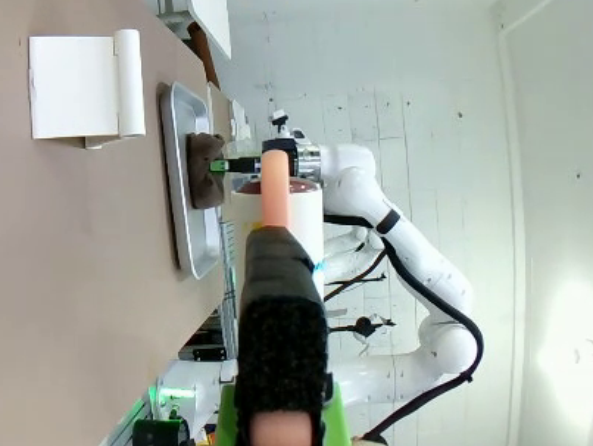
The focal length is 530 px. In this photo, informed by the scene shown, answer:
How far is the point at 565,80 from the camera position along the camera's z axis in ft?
9.209

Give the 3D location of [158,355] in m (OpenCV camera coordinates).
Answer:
(-0.206, 0.200, 0.769)

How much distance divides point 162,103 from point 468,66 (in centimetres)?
341.6

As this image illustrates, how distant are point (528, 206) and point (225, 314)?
2434 mm

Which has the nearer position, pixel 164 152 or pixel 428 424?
pixel 164 152

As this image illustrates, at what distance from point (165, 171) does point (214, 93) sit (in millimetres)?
1447

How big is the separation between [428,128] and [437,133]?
73 millimetres

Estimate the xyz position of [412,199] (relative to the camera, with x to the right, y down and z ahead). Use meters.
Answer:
(0.853, -0.174, 3.860)

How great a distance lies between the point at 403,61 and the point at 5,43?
371.8 cm

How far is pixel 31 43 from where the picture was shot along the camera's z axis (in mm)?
450

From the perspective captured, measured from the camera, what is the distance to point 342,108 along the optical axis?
3872 mm

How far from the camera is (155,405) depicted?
3.522 feet

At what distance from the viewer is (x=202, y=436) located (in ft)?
3.864

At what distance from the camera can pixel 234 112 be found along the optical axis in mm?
2709

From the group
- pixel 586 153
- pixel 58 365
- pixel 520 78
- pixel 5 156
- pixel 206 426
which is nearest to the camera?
pixel 5 156

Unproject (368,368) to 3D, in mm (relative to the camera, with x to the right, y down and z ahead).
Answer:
(158, 310, 1115)

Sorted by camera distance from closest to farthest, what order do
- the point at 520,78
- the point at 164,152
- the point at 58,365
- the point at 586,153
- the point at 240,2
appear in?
the point at 58,365 → the point at 164,152 → the point at 586,153 → the point at 520,78 → the point at 240,2

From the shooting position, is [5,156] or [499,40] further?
[499,40]

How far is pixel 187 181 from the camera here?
1025 millimetres

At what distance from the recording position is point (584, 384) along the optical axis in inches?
108.58

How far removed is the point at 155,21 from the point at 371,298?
10.579 ft

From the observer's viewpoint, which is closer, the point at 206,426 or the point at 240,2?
the point at 206,426

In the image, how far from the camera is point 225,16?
169.2 cm
